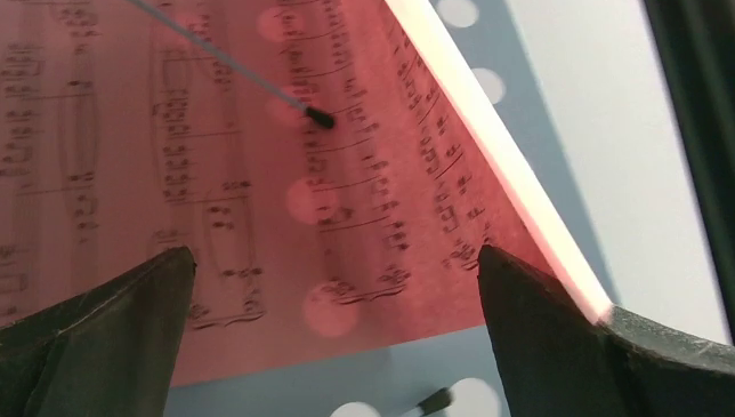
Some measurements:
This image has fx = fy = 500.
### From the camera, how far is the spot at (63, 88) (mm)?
Approximately 198 mm.

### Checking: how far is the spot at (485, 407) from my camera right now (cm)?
Approximately 18.5 cm.

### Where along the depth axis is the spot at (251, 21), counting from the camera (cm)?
Approximately 22.2 cm.

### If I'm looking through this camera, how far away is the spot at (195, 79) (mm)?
Approximately 208 mm.

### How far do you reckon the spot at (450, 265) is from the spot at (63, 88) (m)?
Approximately 0.174 m.

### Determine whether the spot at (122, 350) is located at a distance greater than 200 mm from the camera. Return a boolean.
False

